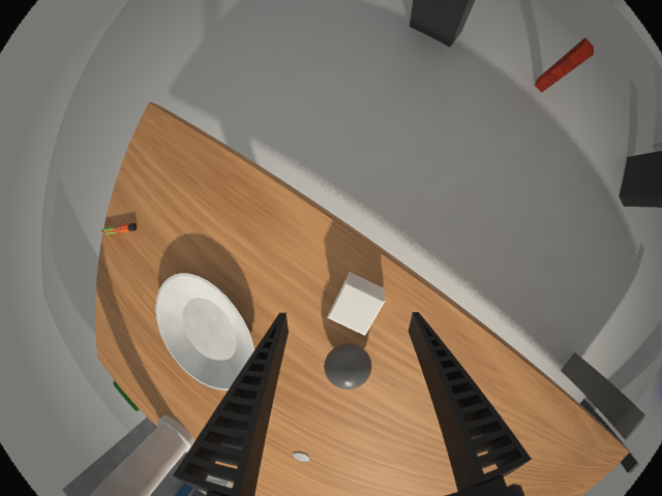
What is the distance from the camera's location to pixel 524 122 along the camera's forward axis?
79.6 centimetres

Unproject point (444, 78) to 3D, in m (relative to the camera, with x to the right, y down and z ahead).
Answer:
(0.542, -0.814, 0.849)

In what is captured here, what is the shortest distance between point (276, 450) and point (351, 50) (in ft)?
4.775

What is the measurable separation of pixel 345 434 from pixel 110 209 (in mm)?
471

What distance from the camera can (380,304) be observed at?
0.170 m

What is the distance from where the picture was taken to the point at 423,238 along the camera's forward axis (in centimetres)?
97.6

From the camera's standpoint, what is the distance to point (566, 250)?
830 mm

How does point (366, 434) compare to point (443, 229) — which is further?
point (443, 229)

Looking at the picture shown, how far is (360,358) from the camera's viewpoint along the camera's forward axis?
182mm

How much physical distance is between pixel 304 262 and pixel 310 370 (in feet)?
0.378

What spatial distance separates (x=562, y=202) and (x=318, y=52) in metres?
1.483

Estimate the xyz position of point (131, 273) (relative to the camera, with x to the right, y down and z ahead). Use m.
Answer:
(-0.290, 0.037, 0.262)

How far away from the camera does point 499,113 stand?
0.822 metres

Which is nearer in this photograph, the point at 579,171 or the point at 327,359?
the point at 327,359

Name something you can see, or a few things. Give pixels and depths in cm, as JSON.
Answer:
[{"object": "block", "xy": [357, 304], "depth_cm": 17.3}, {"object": "plate", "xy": [203, 330], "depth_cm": 24.1}, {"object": "coin", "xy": [301, 457], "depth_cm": 25.1}, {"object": "ball", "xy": [348, 366], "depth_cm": 17.6}, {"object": "pencil", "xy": [120, 228], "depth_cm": 24.5}]

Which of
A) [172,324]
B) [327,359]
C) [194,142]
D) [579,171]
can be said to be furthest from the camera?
[579,171]

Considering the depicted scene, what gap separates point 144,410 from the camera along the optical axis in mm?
328

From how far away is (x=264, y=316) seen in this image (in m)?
0.226
